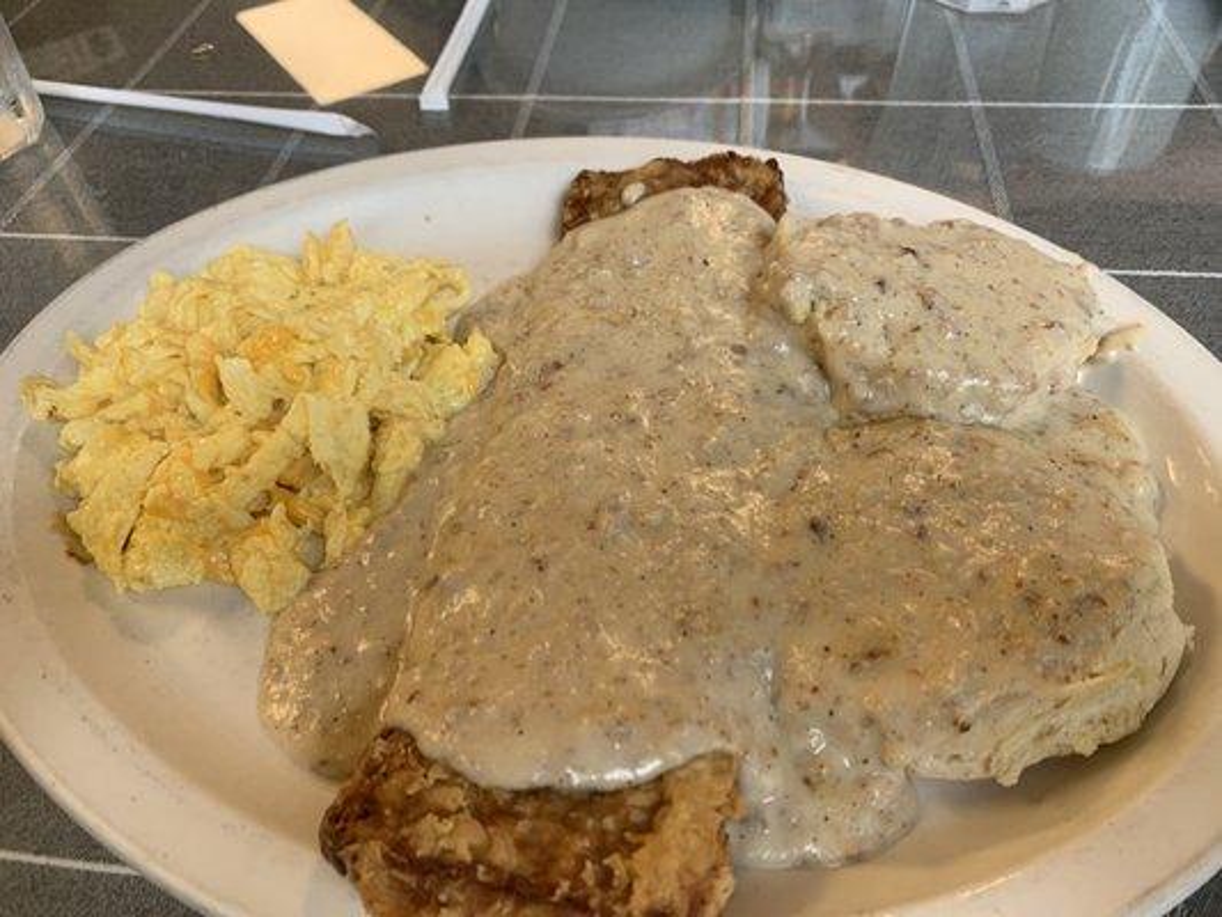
Tell me how far into the scene the point at (1023, 638) sits, measured from the camera. [centimeters] A rough figure will do. Leave out the unit.
33
Find the depth of the white sausage gravy. [centimeters] A rough figure will do. Leave out the unit.
34
Distance of the scrambled egg from the lens, in centimeters? A rough figure will do. Leave out the unit.
38
Give me the range from the camera to the point at (88, 682). [centimeters] A rough figure will do. Leave out the unit.
34
How far does the point at (844, 533) lie from the point of view of this shot, in centimeters? A rough figure will do. Leave out the unit.
35
Between the scrambled egg at (260, 413) and the white sausage gravy at (730, 562), what's the distance, in centimeters? A rough figure will do. Leave out the unit.
12
What depth does the camera see the point at (1046, 422) at, in centimeters? A rough figure will do. Leave out the unit.
38
